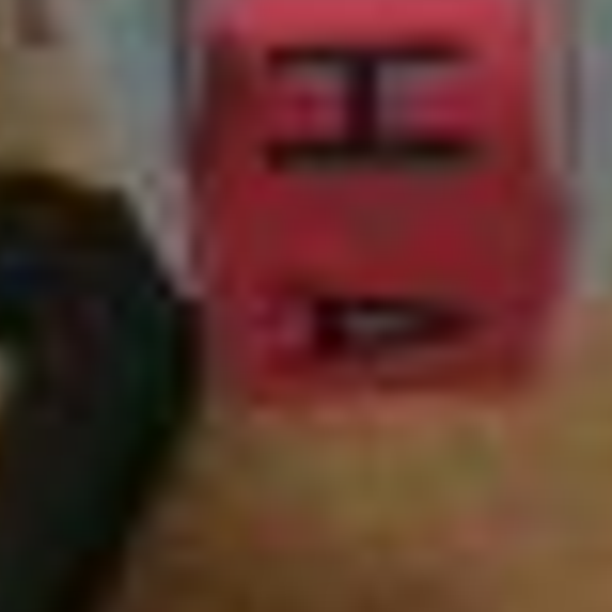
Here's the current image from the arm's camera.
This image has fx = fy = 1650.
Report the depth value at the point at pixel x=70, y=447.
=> About 10.2 inches.
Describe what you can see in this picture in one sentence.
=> A blurry close-up shows a red object marked with a sideways black H and A, with grey parts on both sides of it, a black shape at the left, and a speckled brown surface below.
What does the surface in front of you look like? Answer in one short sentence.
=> It is a brown, speckled surface.
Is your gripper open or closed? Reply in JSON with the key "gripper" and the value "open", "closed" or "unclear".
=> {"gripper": "unclear"}
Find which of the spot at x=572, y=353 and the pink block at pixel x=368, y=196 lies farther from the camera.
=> The spot at x=572, y=353, by depth.
